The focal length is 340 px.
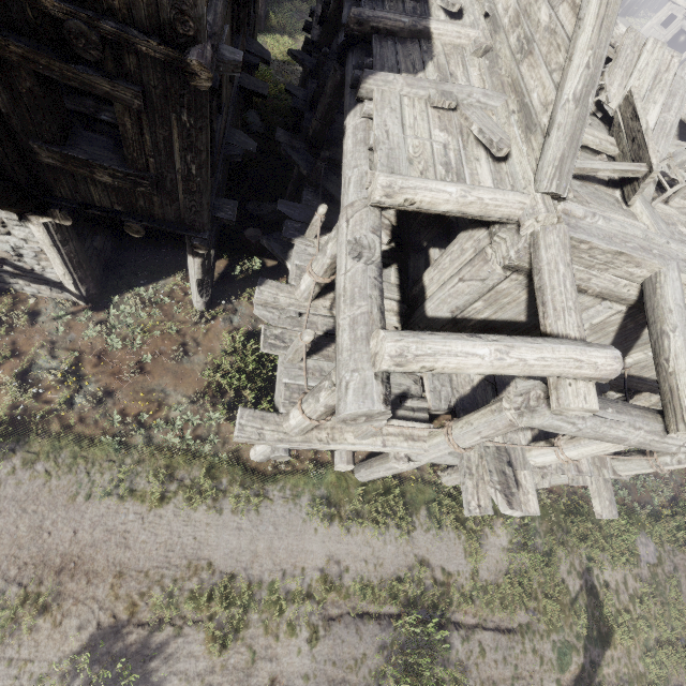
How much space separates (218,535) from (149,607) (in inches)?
55.1

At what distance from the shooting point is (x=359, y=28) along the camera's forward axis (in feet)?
20.0

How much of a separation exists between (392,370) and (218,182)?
17.1 ft

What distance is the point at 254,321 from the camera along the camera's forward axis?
8516 mm

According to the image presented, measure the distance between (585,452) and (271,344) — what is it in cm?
551

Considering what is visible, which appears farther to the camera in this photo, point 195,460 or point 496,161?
point 195,460

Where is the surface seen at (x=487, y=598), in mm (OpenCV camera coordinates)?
(3269, 5797, 7777)

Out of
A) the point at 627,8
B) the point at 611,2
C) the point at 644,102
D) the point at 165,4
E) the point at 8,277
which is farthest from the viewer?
the point at 627,8

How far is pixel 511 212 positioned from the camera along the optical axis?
463cm

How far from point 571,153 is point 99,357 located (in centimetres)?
888

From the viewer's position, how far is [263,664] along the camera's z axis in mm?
5961

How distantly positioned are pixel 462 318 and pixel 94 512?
7.34 metres

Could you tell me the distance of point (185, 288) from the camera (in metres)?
8.29

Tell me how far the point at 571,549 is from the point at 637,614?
2454 mm

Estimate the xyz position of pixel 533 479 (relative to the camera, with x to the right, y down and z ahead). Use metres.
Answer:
(3.52, 2.53, 6.34)

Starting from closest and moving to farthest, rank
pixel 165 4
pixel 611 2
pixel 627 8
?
pixel 165 4, pixel 611 2, pixel 627 8

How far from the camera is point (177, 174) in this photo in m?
4.84

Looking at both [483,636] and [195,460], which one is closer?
[195,460]

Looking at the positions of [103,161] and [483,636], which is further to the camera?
[483,636]

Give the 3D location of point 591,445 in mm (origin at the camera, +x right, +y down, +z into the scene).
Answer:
(3982, 1643, 5504)

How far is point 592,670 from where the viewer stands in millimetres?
8016

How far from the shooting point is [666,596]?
9.62 metres

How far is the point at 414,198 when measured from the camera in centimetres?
442
